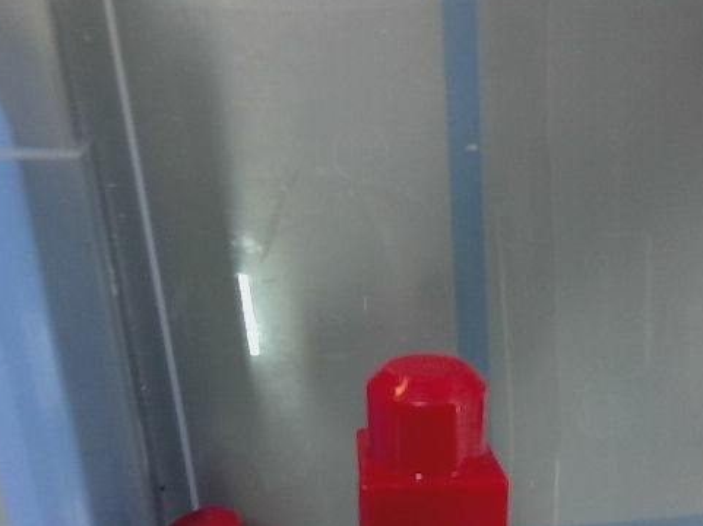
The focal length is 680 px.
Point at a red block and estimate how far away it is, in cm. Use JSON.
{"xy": [434, 482], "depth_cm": 14.0}
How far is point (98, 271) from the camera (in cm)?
19.9
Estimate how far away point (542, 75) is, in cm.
19.5
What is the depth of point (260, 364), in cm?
21.1
